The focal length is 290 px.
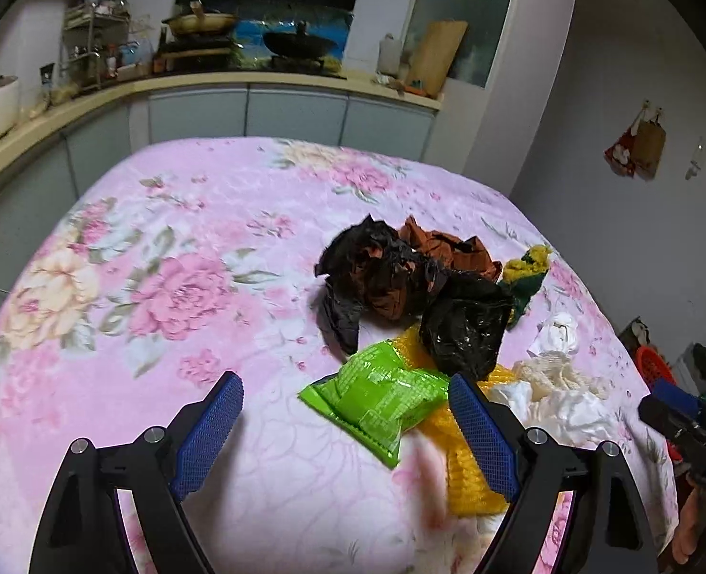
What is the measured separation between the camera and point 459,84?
2.917ft

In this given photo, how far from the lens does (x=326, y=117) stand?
3.148 ft

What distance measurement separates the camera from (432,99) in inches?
40.16

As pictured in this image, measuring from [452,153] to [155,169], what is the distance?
3.388ft

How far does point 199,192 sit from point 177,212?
0.140 feet

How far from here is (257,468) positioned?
0.363 ft

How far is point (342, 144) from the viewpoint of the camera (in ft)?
3.48

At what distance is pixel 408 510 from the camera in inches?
4.28

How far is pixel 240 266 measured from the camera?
20.3 centimetres

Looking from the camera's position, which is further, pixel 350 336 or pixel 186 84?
pixel 186 84

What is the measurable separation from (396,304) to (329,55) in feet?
5.16

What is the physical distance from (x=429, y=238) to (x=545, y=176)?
240.0 centimetres

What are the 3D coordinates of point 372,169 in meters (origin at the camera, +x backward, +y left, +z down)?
(-0.387, -0.028, -0.164)

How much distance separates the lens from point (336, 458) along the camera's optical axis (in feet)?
0.41

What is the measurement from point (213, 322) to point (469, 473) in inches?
6.55

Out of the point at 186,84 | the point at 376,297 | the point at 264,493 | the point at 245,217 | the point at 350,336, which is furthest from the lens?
the point at 186,84

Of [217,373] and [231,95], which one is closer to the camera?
[217,373]

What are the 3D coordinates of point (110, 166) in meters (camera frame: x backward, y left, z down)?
(-0.621, 0.742, -0.385)

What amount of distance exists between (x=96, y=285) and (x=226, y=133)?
3.101 ft

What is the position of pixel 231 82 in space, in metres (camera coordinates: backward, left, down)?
(-0.761, 0.404, -0.701)

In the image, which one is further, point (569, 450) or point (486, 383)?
point (486, 383)

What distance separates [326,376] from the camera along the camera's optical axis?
156 millimetres

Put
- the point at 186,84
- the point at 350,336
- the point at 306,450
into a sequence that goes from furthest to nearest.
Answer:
the point at 186,84 > the point at 350,336 > the point at 306,450
